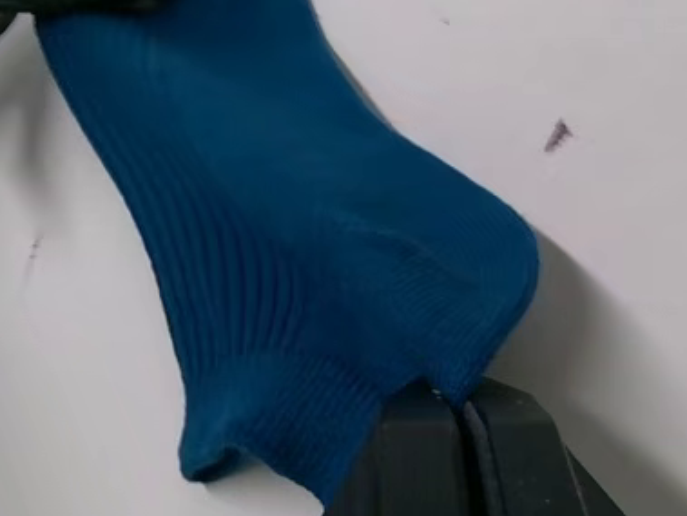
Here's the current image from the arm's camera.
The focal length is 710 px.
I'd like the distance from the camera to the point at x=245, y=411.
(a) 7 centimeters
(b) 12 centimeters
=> (b) 12 centimeters
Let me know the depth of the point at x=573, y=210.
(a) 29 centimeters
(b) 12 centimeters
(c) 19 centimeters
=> (b) 12 centimeters
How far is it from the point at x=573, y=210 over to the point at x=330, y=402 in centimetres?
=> 5 centimeters
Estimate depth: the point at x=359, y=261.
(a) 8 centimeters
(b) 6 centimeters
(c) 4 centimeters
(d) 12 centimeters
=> (d) 12 centimeters
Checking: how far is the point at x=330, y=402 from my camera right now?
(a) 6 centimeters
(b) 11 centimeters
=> (b) 11 centimeters
